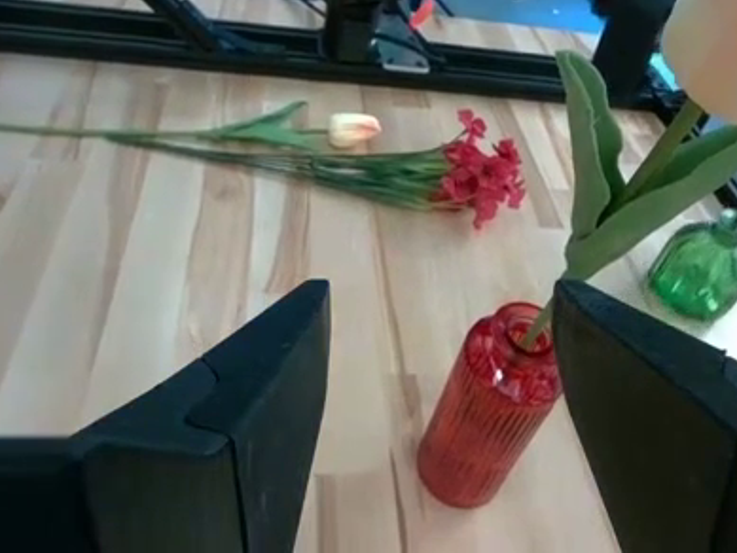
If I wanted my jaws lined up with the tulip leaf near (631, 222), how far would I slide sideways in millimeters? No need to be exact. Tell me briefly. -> Looks like 54 mm to the right.
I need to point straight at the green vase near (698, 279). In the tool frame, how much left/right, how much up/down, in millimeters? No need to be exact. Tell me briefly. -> Move 217 mm to the right and 162 mm down.
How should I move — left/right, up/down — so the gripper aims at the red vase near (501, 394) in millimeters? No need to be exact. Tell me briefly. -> Approximately 35 mm to the right and 122 mm down.
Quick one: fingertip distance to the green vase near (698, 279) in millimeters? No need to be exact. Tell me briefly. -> About 421 mm from the green vase near (698, 279).
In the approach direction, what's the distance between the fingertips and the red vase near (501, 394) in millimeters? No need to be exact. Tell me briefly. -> 134 mm ahead.
